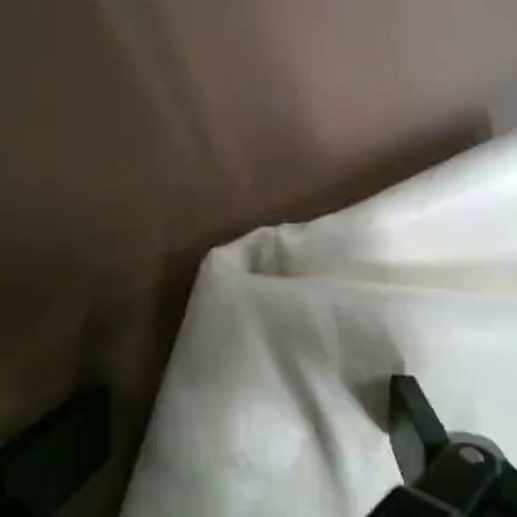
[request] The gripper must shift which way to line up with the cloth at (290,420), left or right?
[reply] right
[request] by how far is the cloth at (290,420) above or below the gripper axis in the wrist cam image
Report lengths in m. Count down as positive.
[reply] +0.005
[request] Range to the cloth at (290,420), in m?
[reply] 0.141
